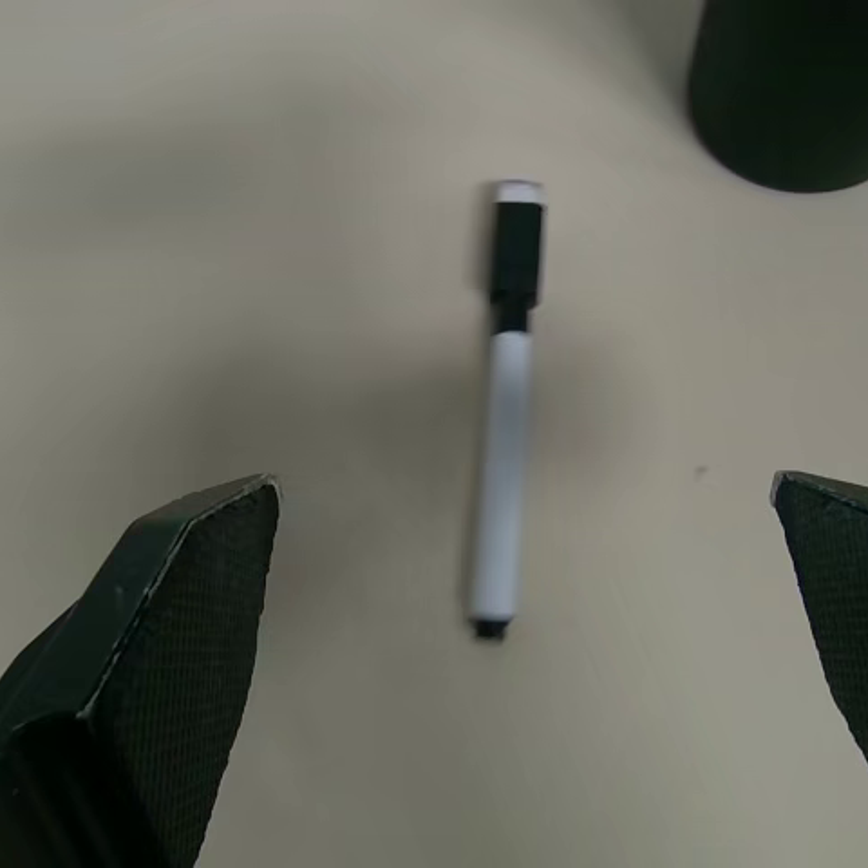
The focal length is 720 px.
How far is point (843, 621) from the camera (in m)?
0.085
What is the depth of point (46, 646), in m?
0.060
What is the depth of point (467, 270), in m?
0.180
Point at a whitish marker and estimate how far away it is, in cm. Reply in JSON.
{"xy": [503, 460], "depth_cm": 16.9}
